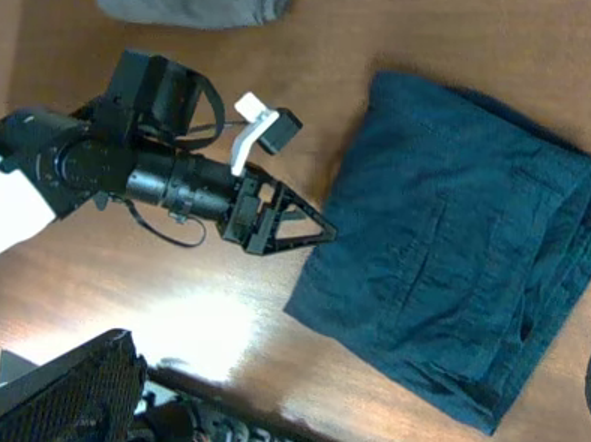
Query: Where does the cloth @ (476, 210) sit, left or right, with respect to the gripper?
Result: Pretty sure it's right.
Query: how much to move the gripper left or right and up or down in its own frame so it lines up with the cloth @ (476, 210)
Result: The gripper should go 104 mm right and 146 mm down.
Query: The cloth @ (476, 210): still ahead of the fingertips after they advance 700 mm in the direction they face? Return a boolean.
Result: False
